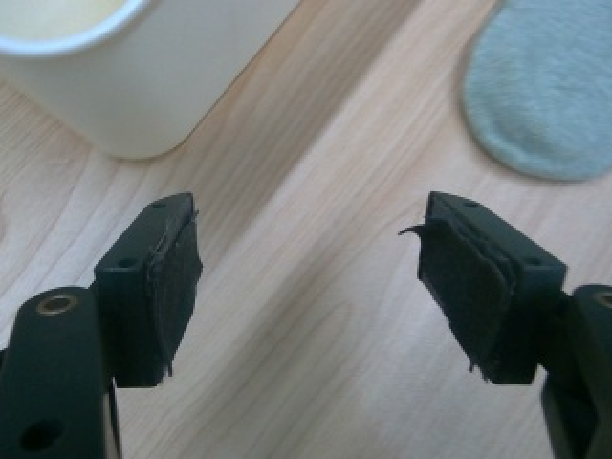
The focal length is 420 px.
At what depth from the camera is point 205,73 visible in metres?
0.140

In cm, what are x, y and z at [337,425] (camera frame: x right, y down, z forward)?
(1.1, 6.7, 14.3)

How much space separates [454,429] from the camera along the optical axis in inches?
5.73

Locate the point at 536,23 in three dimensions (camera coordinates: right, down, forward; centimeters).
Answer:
(9.2, -8.3, 17.1)

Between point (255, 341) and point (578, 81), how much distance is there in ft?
0.522

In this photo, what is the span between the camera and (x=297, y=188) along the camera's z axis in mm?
162

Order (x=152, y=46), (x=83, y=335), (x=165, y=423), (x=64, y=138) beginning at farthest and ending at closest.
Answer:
(x=64, y=138), (x=165, y=423), (x=152, y=46), (x=83, y=335)

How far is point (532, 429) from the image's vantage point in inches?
5.80

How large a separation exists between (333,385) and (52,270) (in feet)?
0.364

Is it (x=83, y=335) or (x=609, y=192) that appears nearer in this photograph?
(x=83, y=335)

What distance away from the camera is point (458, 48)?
183 mm

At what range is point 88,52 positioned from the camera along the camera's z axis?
8.8 cm

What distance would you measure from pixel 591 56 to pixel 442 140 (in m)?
0.066

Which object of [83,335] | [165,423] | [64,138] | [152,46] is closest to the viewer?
[83,335]

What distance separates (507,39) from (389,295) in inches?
4.41

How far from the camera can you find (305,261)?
15.6 cm

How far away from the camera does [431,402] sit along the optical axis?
0.147 metres

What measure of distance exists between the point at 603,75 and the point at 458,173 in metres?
0.067

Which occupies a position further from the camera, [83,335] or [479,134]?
[479,134]

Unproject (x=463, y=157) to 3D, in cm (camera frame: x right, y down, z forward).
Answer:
(6.3, -2.9, 17.0)

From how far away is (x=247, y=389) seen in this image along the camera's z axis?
0.472 ft

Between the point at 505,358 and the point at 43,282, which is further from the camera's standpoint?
the point at 43,282

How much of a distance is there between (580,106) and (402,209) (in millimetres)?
78
